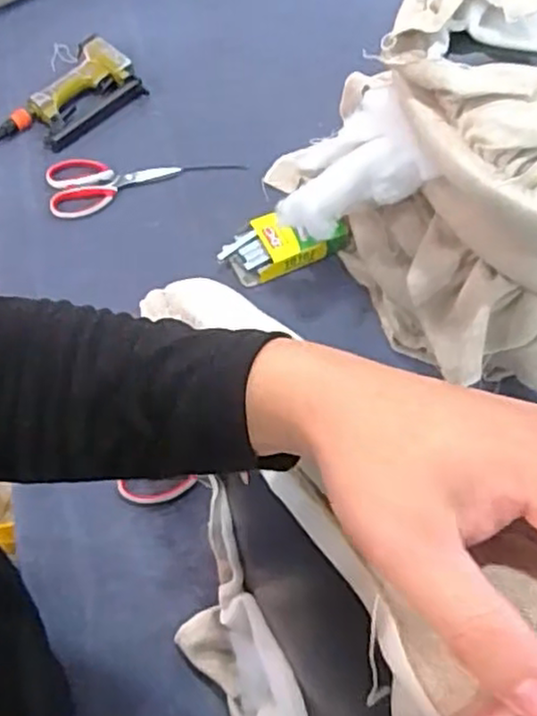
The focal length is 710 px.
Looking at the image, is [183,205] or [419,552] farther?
[183,205]

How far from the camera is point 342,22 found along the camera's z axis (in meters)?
1.25

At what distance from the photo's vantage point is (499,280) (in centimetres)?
77.2

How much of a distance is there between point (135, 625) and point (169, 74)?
2.855 ft

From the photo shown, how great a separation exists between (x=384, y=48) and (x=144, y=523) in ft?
1.85

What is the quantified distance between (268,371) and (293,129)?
33.25 inches

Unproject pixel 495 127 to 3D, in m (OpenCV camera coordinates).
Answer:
(0.206, -0.215, 0.664)

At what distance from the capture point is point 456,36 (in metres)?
0.76

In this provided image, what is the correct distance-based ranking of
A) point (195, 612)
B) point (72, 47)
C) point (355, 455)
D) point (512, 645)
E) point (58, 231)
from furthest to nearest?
point (72, 47) → point (58, 231) → point (195, 612) → point (355, 455) → point (512, 645)

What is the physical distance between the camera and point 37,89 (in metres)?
1.08

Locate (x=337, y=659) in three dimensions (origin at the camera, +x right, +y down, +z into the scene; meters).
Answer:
(0.062, 0.285, 0.717)

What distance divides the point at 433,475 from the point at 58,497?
624 millimetres

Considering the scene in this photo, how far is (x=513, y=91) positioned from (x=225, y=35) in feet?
2.37

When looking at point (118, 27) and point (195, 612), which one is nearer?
point (195, 612)

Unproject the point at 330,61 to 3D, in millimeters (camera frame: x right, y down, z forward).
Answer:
(102, -512, 1199)

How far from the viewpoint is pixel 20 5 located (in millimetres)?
1167

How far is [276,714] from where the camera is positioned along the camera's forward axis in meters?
0.67

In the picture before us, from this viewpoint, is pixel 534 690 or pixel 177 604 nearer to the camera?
pixel 534 690

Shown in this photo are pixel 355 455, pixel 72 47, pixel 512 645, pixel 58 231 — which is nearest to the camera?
pixel 512 645

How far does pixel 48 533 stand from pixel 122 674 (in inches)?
6.33

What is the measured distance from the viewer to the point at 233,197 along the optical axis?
100.5 cm

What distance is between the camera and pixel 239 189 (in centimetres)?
101.4

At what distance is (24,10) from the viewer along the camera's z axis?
116.0cm
